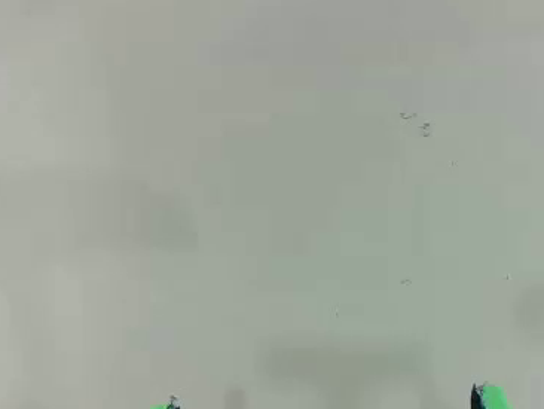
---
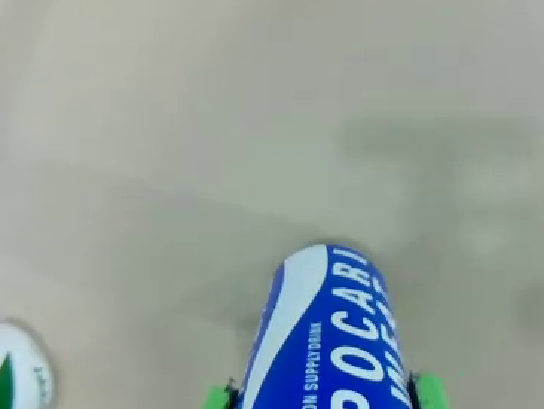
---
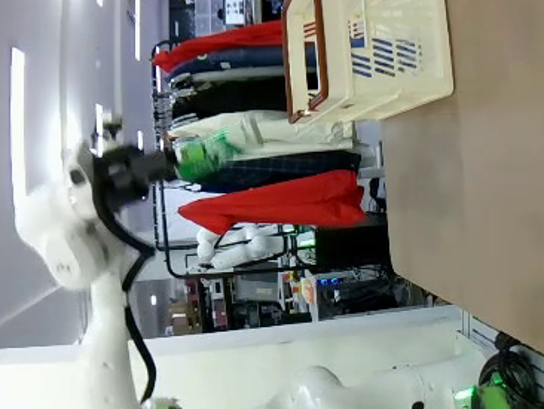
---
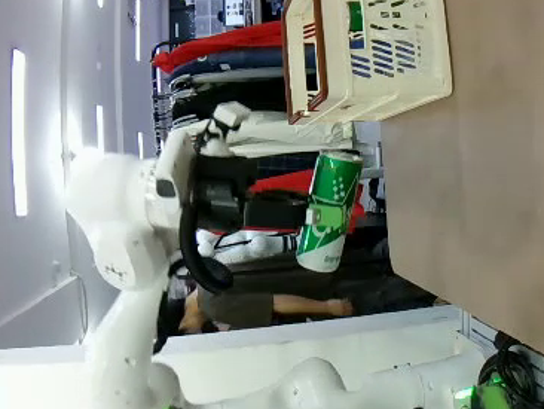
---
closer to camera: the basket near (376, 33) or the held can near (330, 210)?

The held can.

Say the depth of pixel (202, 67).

2204mm.

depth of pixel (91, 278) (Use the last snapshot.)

4903mm.

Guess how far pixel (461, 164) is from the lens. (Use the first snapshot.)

284mm.

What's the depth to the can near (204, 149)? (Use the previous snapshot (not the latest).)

761mm.

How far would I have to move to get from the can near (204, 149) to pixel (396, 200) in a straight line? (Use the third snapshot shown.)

489mm.

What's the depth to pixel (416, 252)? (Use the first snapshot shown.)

270mm.

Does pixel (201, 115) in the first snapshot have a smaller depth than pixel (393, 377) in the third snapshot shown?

Yes.

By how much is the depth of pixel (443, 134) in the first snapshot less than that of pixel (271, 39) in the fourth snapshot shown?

1922mm.

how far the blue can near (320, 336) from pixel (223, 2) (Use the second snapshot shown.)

165mm.

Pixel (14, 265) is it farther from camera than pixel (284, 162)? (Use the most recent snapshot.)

Yes.

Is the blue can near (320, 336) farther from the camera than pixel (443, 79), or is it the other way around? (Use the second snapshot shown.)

Pixel (443, 79).

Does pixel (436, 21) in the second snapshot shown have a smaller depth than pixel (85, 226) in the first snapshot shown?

Yes.

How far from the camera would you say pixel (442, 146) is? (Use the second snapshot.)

224mm.

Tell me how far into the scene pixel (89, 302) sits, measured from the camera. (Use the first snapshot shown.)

254mm.

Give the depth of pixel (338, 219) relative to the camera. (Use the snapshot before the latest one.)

2128mm.

